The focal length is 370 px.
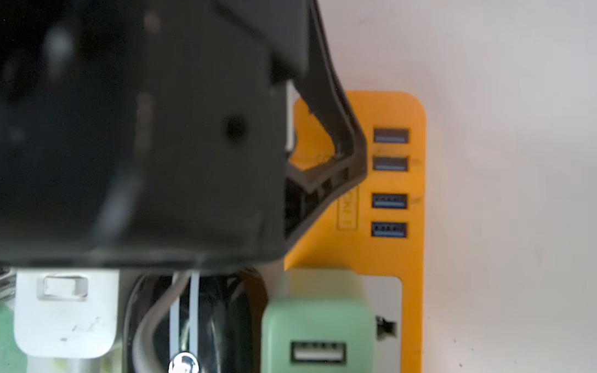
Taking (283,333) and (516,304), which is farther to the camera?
(516,304)

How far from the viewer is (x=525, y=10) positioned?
161 mm

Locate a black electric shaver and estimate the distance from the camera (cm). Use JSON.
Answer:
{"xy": [186, 362], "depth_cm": 13.5}

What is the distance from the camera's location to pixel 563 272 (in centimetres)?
15.2

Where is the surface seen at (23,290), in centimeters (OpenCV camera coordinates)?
(-10.5, 3.7, 14.5)

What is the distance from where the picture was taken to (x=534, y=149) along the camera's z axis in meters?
0.157

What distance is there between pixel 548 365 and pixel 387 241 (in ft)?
0.309

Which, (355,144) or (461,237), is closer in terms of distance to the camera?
(355,144)

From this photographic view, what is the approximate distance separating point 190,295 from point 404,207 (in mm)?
82

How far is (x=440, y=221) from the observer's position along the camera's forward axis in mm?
158

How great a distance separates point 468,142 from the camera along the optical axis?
0.159 metres

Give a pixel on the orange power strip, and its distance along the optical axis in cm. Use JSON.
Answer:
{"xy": [386, 258], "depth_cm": 12.8}

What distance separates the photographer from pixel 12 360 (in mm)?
169

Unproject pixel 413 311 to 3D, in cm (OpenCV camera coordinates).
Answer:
(4.0, 4.1, 12.6)

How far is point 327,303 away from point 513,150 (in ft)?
0.402

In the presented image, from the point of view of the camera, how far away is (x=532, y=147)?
0.157 m

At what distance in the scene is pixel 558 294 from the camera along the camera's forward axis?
0.152m

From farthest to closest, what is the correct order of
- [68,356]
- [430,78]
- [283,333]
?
1. [430,78]
2. [68,356]
3. [283,333]

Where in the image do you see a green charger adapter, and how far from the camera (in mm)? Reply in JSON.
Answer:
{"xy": [317, 323], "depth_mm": 82}

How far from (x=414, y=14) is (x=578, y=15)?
72 millimetres
